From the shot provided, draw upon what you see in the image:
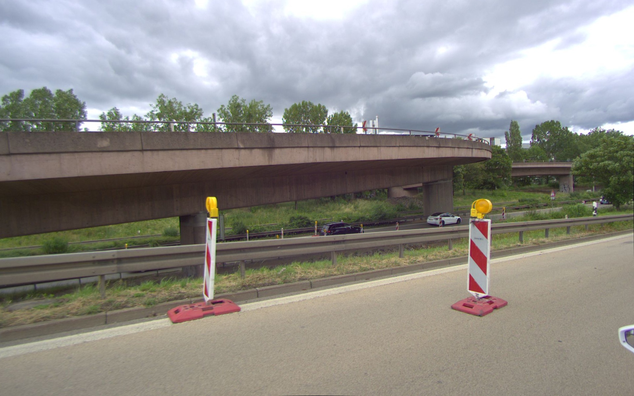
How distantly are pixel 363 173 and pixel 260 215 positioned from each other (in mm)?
31081

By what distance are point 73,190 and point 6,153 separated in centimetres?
431

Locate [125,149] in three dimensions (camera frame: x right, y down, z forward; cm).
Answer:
(-577, -146, 967)

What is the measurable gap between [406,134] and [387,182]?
625 centimetres

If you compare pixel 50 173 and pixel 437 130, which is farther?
pixel 437 130

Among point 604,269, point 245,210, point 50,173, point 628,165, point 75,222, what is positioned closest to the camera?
point 604,269

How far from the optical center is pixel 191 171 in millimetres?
12099

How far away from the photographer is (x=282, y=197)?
17.4 meters

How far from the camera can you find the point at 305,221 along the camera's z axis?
35583mm

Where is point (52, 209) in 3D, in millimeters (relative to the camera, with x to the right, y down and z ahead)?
(-9815, 305, 11960)

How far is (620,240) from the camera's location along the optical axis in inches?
474

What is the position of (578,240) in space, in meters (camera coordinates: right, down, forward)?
(9.52, 1.42, 11.95)

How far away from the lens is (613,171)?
115 ft

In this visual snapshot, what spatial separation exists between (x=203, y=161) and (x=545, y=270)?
10.0 m

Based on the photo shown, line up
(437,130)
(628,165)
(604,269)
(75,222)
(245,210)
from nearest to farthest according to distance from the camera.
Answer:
1. (604,269)
2. (75,222)
3. (437,130)
4. (628,165)
5. (245,210)

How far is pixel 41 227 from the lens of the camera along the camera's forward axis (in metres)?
11.7

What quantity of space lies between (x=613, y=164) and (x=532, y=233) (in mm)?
27237

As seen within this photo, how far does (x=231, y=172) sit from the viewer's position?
1393cm

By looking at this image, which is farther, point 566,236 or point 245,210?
point 245,210

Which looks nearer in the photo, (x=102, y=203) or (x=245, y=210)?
(x=102, y=203)

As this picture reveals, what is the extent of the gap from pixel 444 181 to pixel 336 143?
34415 mm

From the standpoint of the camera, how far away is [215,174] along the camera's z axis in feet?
45.8

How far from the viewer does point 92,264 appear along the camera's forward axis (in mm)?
24325
